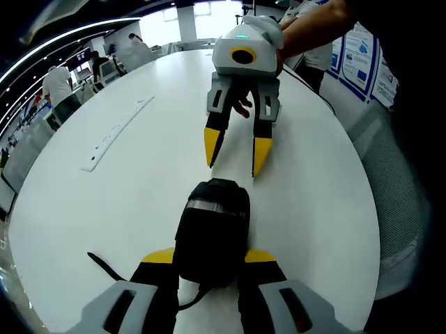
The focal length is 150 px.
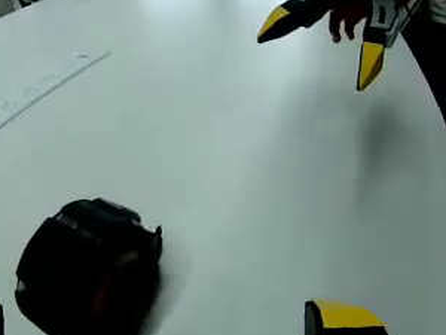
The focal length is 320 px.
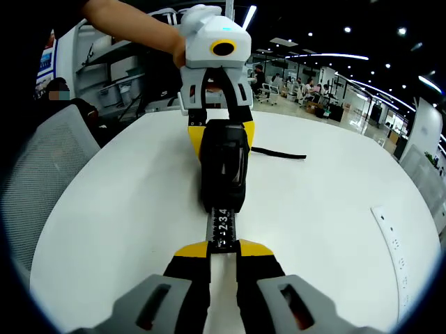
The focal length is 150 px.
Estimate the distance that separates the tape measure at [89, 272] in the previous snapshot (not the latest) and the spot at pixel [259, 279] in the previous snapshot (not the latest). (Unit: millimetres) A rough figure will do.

131

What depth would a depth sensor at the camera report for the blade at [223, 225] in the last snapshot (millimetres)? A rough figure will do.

133

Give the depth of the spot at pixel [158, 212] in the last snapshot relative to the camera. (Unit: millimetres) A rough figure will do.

158

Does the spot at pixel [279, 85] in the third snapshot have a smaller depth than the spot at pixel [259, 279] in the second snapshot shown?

No

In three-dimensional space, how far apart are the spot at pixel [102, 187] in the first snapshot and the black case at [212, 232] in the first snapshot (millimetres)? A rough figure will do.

232

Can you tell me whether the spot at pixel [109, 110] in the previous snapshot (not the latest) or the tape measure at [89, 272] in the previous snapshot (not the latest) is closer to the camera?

tape measure at [89, 272] in the previous snapshot (not the latest)

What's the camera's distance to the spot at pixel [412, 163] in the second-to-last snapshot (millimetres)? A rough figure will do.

331

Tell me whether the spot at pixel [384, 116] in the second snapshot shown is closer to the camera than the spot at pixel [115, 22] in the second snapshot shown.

Yes

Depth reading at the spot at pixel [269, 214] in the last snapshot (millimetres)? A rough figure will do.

164

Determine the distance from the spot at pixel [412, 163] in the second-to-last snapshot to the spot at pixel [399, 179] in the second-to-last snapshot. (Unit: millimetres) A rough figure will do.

45

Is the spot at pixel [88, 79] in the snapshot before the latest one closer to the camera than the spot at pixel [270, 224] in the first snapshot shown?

No

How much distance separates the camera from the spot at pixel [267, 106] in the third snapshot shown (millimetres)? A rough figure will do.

3485

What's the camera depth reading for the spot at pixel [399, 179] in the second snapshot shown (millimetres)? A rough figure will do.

309

